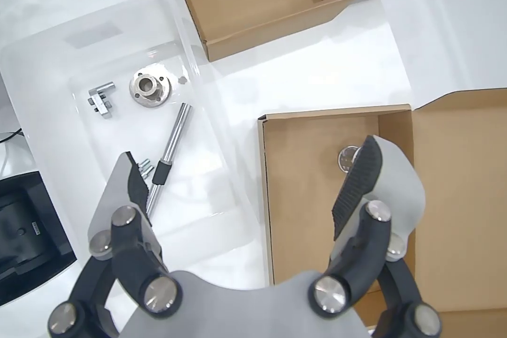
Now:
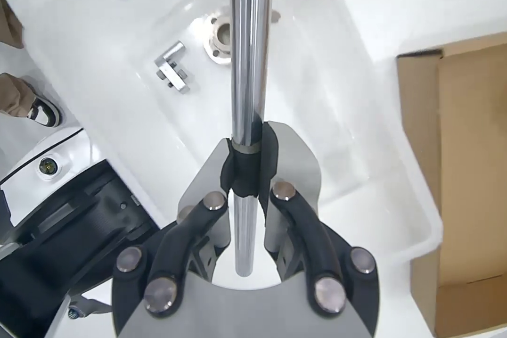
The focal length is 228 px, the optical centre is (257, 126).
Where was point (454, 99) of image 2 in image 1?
[296, 151]
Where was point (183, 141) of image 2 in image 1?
[94, 156]
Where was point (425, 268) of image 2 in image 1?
[267, 277]
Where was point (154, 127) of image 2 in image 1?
[73, 141]
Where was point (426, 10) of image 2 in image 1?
[279, 92]
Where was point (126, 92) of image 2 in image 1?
[58, 110]
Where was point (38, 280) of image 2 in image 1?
out of view
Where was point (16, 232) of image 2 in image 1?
out of view
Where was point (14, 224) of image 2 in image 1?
out of view
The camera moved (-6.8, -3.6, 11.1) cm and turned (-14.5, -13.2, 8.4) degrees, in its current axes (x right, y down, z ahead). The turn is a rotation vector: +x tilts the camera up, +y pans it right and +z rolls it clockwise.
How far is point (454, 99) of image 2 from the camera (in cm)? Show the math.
Match in image 1: (296, 151)
Lens distortion: too large to triangulate
Depth ≈ 23.4 cm
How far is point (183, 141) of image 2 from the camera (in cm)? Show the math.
Match in image 1: (94, 156)
Lens distortion: small
Without the rotation = (94, 156) rotated by (14.5, 13.2, -8.4) degrees = (166, 115)
Disparity in y = 115 - 141 = -26 px
Pixels from centre = 115 - 126 = -11 px
Depth = (focal length × move down - pixels from centre × move ahead) / disparity = (228 × (-3.6) - (-11) × 11.1) / (-26) = (-820.8 - (-122.1)) / (-26) = -698.7 / (-26) = 26.9 cm
